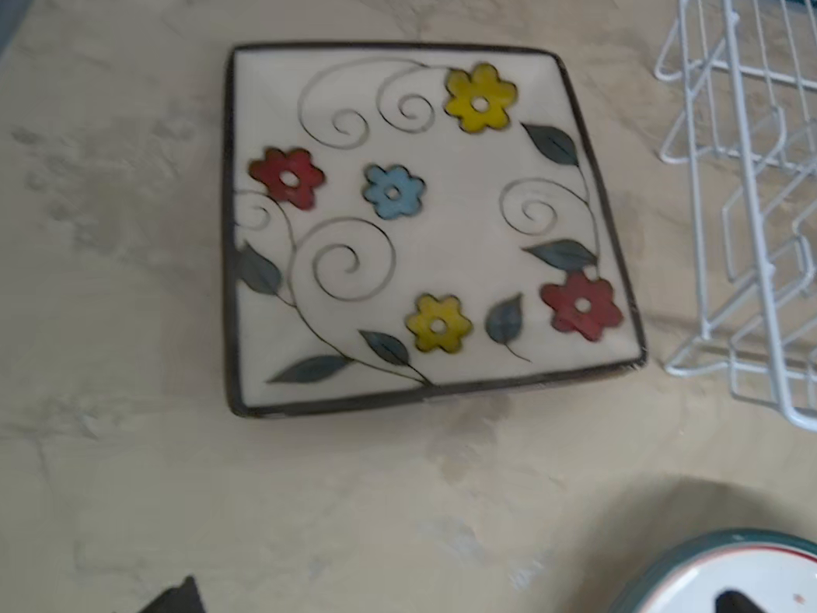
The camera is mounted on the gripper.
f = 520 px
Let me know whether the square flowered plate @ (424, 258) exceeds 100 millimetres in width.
Yes

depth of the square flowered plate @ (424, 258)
About 28.4 centimetres

